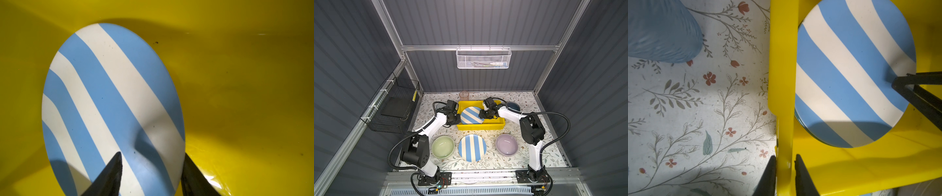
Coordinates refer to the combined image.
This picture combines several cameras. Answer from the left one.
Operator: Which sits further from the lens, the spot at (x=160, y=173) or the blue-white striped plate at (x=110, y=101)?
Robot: blue-white striped plate at (x=110, y=101)
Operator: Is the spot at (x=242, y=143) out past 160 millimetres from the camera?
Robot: No.
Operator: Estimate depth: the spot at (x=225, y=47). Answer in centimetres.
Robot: 10.6
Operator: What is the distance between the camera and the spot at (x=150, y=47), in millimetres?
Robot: 92
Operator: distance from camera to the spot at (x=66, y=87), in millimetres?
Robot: 141
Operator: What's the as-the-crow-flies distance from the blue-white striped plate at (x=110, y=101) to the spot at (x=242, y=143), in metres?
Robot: 0.135
